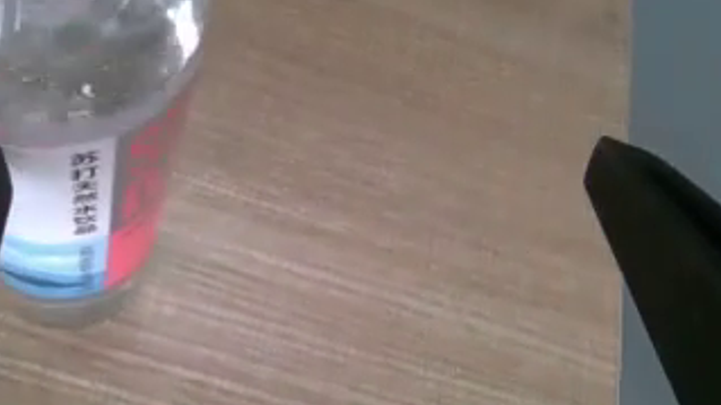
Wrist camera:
From where the picture was taken, the bottle @ (39, 50) is about 102 mm away.
The camera sees point (116, 374) at a depth of 238 mm.
The depth at point (568, 7) is 366 mm.
In this image, the depth of point (240, 295) is roughly 261 mm.
As for point (285, 105) and point (197, 306), the farther away is point (285, 105).
Measured point to point, point (240, 295) and the bottle @ (39, 50) are 169 mm apart.
With point (66, 98) set to zero depth, point (482, 23) sits at 236 mm.
